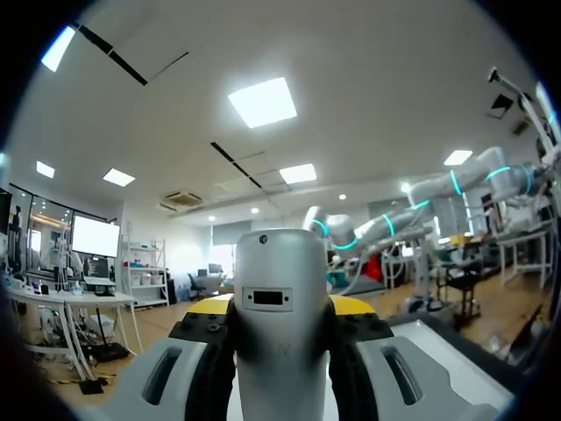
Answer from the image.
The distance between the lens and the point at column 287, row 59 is 4.0 feet.
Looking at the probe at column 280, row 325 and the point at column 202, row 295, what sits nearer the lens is the probe at column 280, row 325.
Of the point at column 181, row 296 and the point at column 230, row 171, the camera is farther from the point at column 181, row 296.
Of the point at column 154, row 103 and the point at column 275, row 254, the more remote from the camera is the point at column 154, row 103.
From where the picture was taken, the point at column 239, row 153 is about 8.5 feet away.
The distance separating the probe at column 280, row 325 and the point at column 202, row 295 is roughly 19.7 feet.
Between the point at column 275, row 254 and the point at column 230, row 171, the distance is 10.7 feet.
